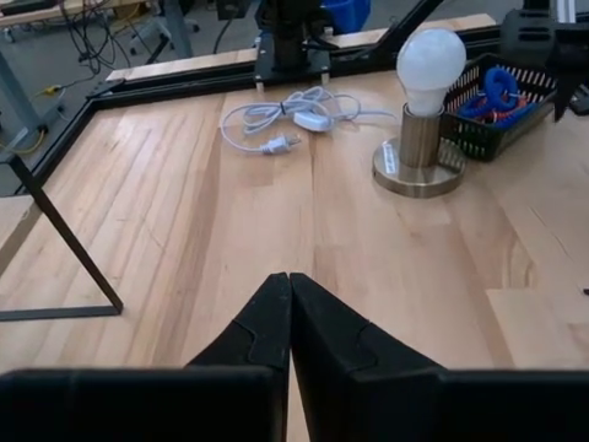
width of the white bulb at (431, 57) in scene:
0.056 metres.
the black basket at (484, 140) depth (from camera):
0.423 metres.
depth of the white bulb at (431, 57):
0.353 metres.
